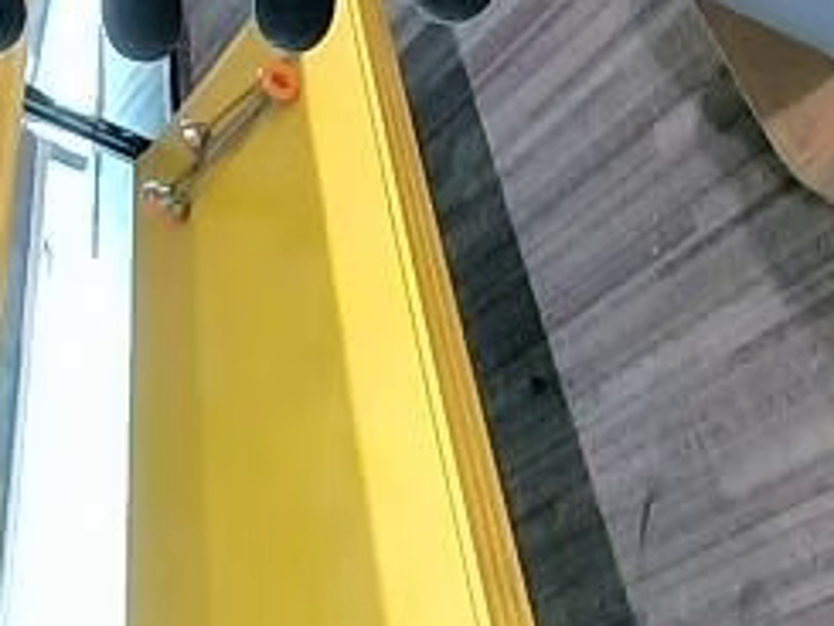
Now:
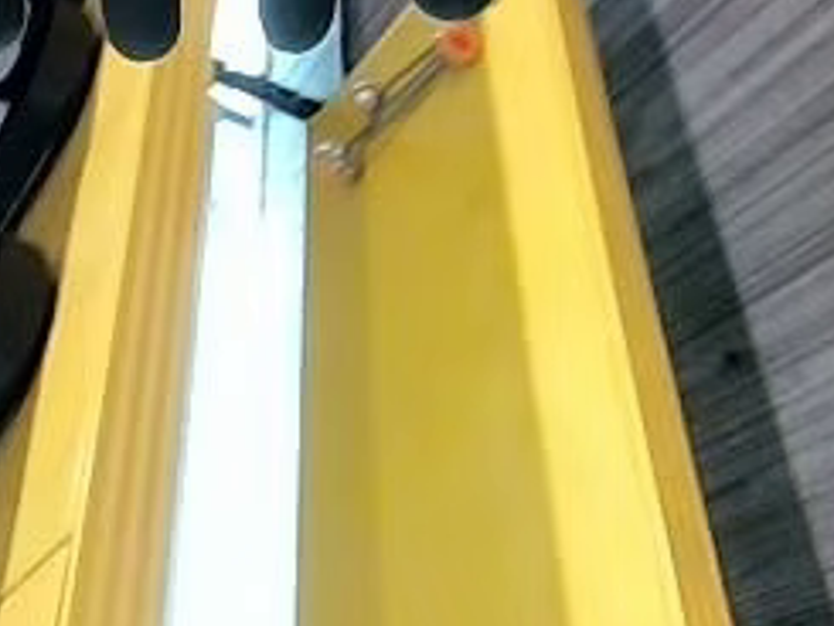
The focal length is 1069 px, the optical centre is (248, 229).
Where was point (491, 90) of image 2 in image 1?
[310, 127]
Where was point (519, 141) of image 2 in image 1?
[334, 178]
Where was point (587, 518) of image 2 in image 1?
[403, 548]
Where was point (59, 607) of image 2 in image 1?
out of view
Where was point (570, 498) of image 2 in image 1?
[387, 529]
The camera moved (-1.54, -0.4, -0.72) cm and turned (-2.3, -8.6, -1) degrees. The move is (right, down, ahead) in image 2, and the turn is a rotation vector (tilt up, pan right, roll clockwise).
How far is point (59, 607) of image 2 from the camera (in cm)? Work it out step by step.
In image 1: out of view, so can't triangulate
Depth by eye ~ 41.3 cm
